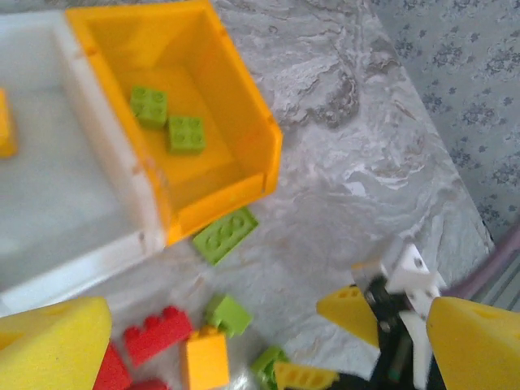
in gripper frame, up/down to the orange-yellow brick seen at x=4, y=122?
Answer: 22mm up
Forward distance along the gripper's axis, fingertips to the white bin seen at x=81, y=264?
Answer: 105mm
left/right distance from the fingertips to the orange-yellow brick seen at x=4, y=122
Answer: 188mm left
If we only count the gripper's forward direction, how far is the orange-yellow brick seen at x=4, y=122 from the fingertips?
Answer: 154mm
Straight-line distance, gripper fingertips to the long green brick seen at x=225, y=236?
Answer: 217mm
